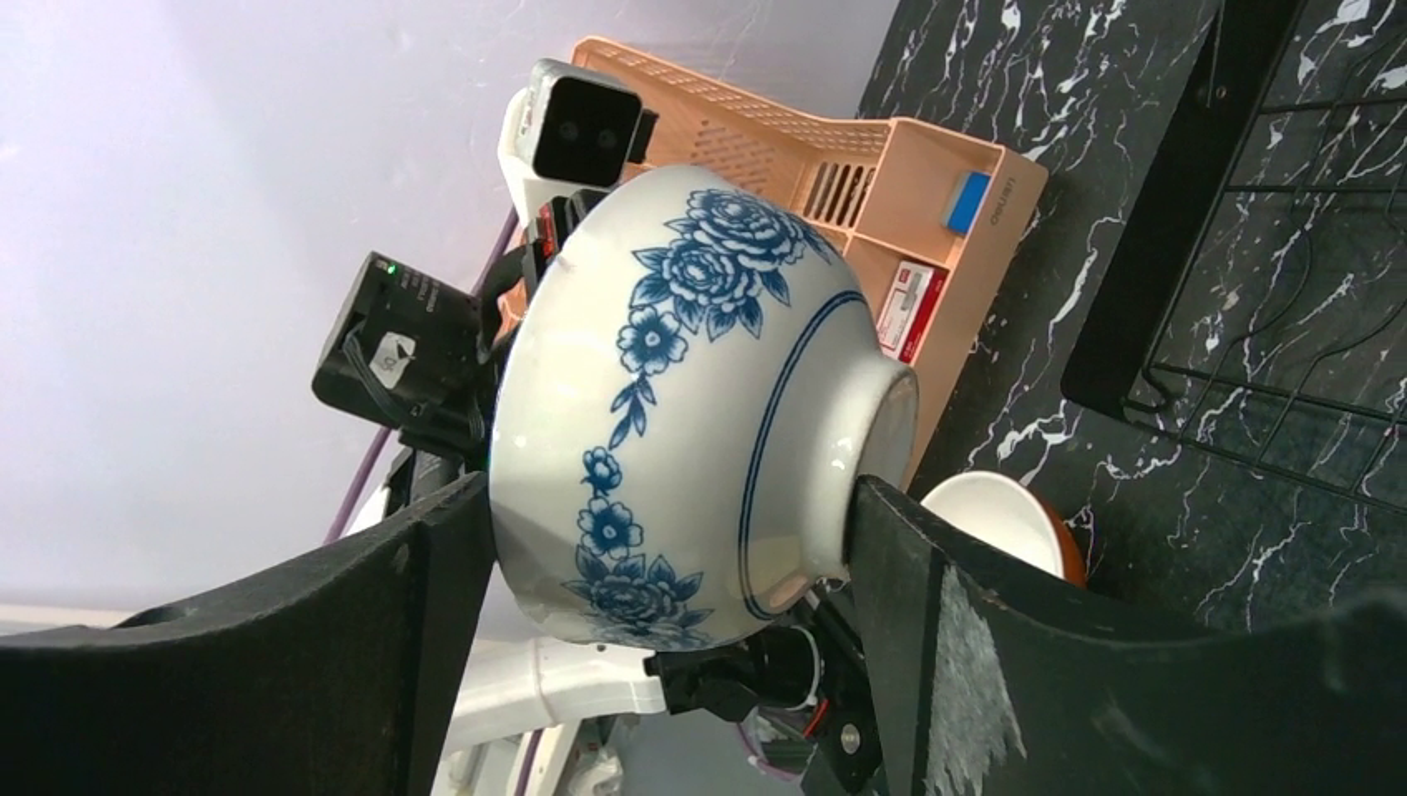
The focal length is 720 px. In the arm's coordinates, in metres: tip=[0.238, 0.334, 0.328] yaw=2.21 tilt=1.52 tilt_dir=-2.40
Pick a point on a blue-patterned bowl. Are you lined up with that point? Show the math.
Blue-patterned bowl: pixel (705, 398)
Spot straight below the gripper: (666, 490)
Gap right in the image ≈ 0.027 m
Gap up in the image ≈ 0.005 m
Image right, in the arm's axes = (cos(yaw), sin(yaw)) = (cos(2.21), sin(2.21)) = (-0.597, 0.803)
Image up, in the arm's axes = (-sin(yaw), cos(yaw)) = (-0.803, -0.597)
Move = gap right · image right + gap up · image up = 0.027 · (-0.597, 0.803) + 0.005 · (-0.803, -0.597) = (-0.020, 0.019) m
Goal = tip + move = (0.238, 0.334) + (-0.020, 0.019) = (0.218, 0.353) m
Distance to move = √((-0.020)² + 0.019²) = 0.028 m
Lined up (within 0.02 m)? 0.028 ≥ 0.02, so no
